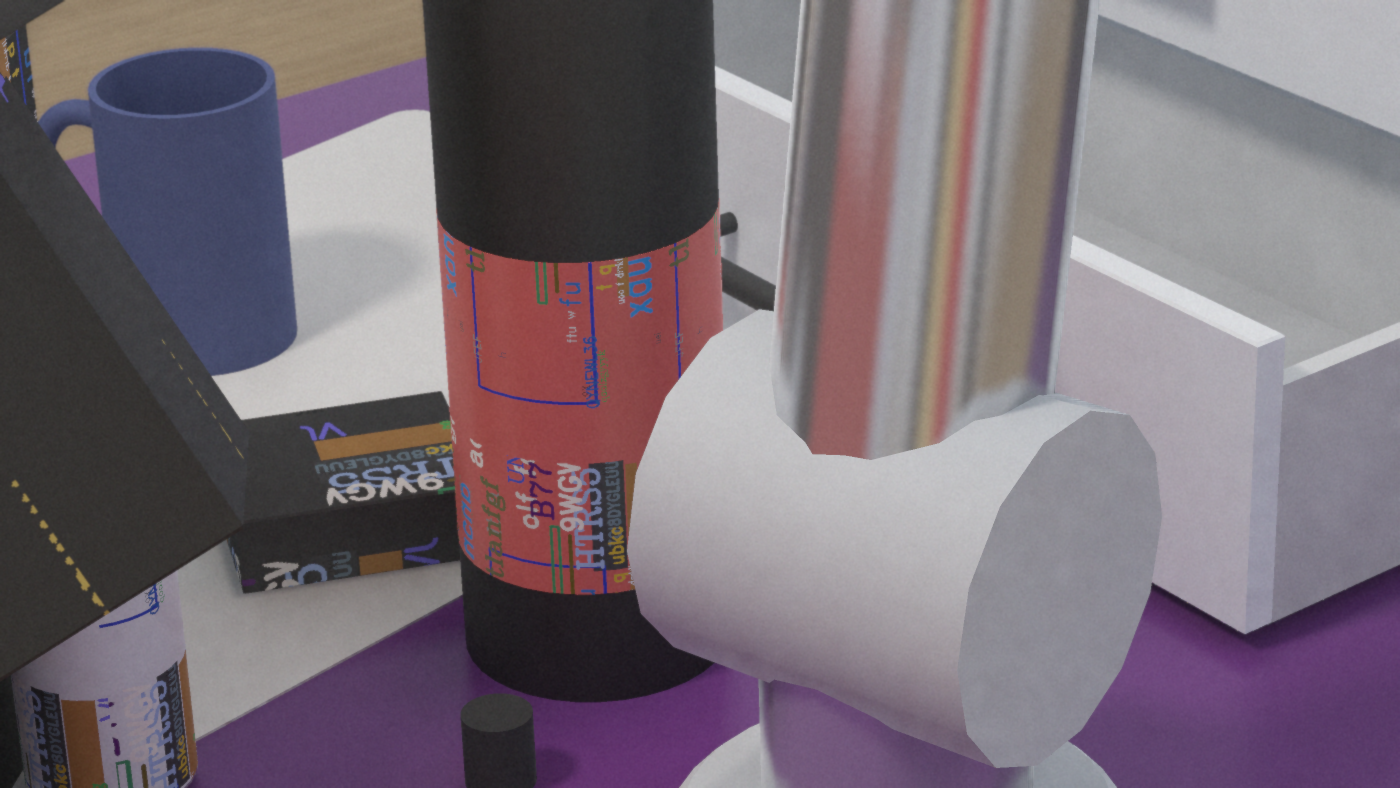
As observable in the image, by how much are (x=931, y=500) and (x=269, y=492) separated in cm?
35.9

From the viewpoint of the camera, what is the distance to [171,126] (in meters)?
1.342

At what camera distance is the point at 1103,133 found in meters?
1.457

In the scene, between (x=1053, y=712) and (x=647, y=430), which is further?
(x=647, y=430)

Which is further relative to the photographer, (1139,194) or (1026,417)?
(1139,194)

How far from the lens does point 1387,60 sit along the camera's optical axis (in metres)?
1.251

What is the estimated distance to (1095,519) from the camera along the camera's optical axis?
0.986 metres

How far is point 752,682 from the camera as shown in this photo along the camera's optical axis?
46.61 inches

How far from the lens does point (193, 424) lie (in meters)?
0.668

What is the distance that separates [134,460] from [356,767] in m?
0.507

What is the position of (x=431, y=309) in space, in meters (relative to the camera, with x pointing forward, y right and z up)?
(1.436, -0.105, 0.033)

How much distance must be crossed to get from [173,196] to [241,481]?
69.0 cm

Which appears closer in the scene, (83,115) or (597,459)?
(597,459)

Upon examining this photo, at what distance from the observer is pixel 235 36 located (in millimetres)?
3463

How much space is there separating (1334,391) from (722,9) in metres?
0.439

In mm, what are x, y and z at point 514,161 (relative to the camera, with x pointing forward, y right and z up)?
(1094, -55, 69)

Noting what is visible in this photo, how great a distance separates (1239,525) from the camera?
1.172 metres
